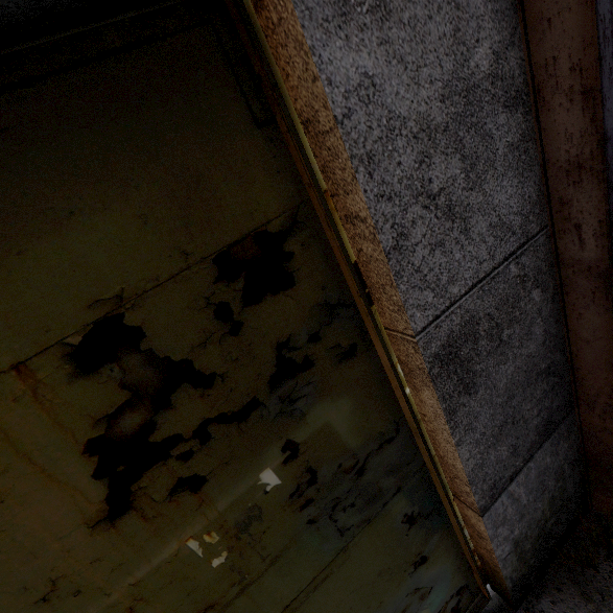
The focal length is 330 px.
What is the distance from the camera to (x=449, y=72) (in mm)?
1265

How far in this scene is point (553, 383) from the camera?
6.74 feet

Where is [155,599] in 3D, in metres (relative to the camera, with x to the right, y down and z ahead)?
(-0.59, 1.15, 1.29)

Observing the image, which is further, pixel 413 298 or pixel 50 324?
pixel 413 298

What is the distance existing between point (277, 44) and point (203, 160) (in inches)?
17.4

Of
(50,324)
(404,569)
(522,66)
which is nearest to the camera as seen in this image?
(50,324)

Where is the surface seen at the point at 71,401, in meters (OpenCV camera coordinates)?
(-0.74, 0.30, 1.05)

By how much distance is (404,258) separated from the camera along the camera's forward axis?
131 centimetres

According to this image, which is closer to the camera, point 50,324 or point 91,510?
point 50,324

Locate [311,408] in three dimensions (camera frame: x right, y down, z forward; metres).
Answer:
(0.02, 0.46, 1.49)

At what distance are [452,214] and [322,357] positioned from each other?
0.81 m

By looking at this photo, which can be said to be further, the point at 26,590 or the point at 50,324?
the point at 26,590

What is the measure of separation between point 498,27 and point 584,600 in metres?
3.47

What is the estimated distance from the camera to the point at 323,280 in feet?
4.62

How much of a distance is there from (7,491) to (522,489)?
259cm

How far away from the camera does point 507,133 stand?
4.83 ft

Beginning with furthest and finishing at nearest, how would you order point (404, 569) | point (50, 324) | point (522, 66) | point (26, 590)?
point (404, 569)
point (522, 66)
point (26, 590)
point (50, 324)

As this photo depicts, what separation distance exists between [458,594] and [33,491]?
9.19 feet

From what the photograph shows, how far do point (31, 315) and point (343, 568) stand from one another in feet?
6.13

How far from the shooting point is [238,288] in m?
1.24

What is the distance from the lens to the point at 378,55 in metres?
1.11

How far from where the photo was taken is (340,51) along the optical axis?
41.3 inches

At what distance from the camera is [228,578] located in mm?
1429
